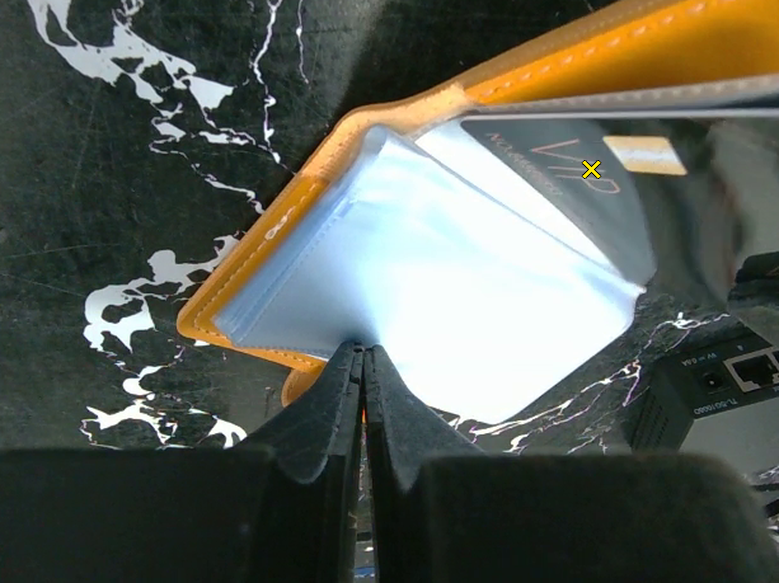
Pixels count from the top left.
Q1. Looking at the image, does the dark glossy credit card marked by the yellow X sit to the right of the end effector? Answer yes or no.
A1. yes

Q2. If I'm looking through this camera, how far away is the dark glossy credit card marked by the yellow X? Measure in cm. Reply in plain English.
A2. The depth is 9.5 cm.

